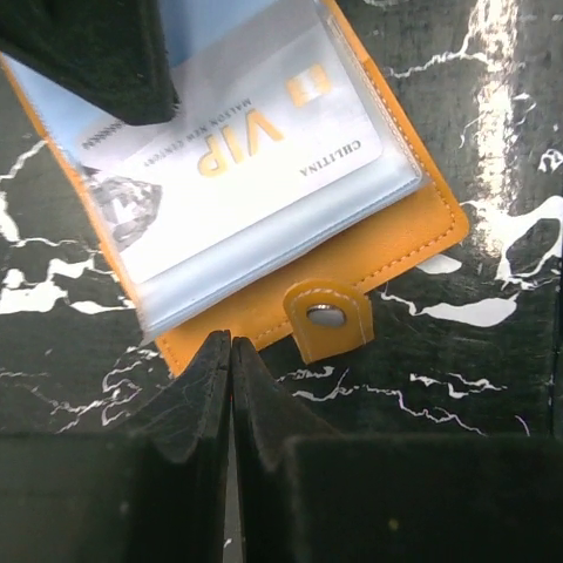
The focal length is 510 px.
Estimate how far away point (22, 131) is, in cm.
18.5
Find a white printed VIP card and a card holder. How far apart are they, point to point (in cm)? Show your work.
White printed VIP card: at (272, 134), depth ≈ 14.5 cm
Card holder: at (292, 293), depth ≈ 14.3 cm
Difference across the image ≈ 4.6 cm
Depth difference = 14.5 − 14.3 = 0.2 cm
Straight-line distance = √(difference across the image² + depth difference²) = √(4.6² + 0.2²) = 4.6 cm
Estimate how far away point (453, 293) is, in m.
0.155
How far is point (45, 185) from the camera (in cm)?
18.6
